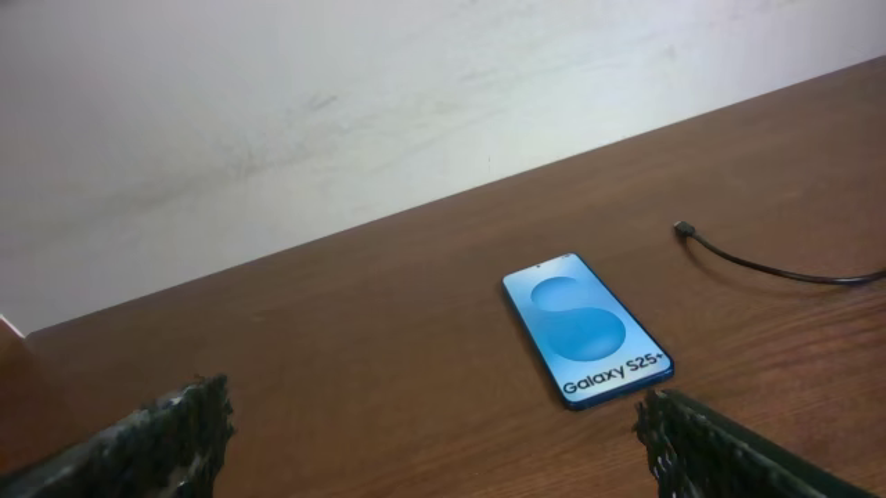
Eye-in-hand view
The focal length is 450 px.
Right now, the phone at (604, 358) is 9.5 inches from the gripper tips.
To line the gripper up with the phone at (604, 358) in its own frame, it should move 4.3 inches right and 5.1 inches down.
